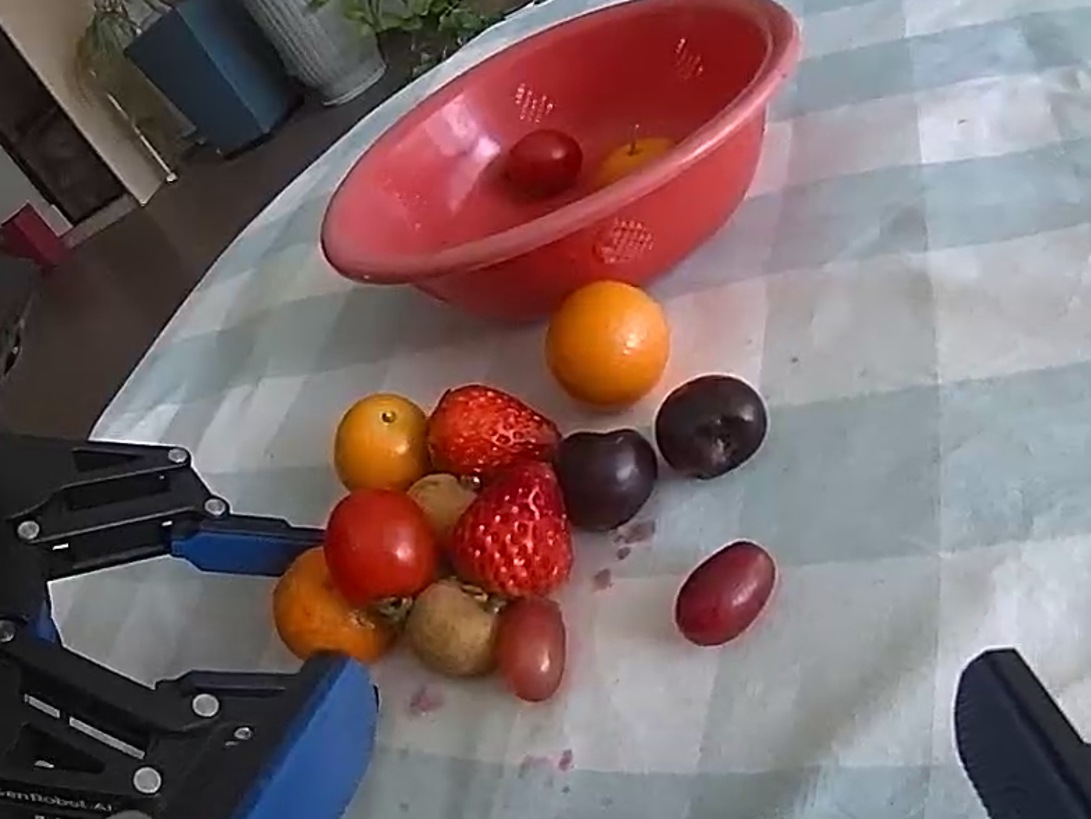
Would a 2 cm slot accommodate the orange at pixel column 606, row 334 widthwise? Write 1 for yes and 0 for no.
0
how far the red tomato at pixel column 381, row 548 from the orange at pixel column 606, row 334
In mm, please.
around 89 mm
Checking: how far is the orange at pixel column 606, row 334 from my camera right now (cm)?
around 24.9 cm
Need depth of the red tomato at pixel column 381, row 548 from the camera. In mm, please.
around 215 mm
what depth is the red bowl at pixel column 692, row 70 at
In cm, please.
around 35.1 cm
